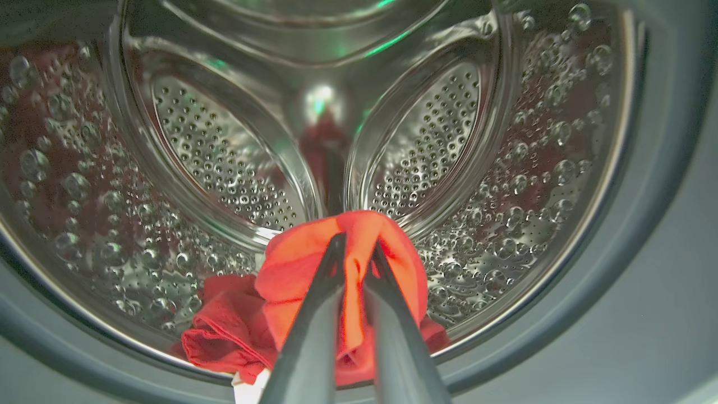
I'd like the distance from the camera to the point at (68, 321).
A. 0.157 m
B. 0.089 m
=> A
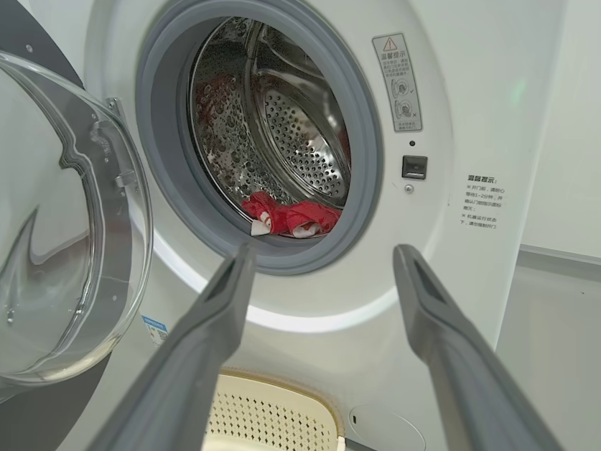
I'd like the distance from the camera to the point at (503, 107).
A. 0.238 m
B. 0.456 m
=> A
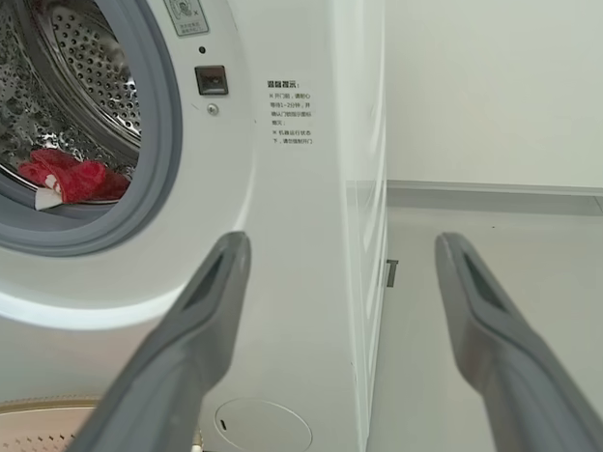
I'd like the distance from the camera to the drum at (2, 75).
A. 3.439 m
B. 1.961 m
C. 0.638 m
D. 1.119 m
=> C
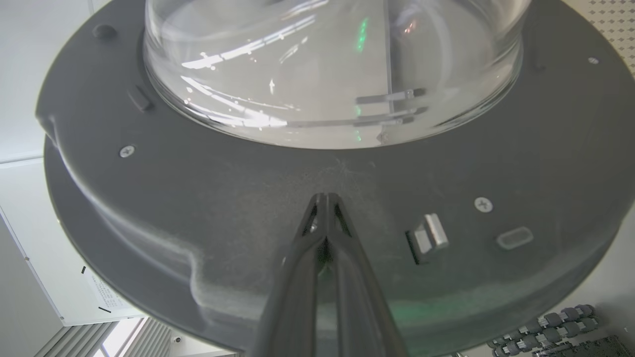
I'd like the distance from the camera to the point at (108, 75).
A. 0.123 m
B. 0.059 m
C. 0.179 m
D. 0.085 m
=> C
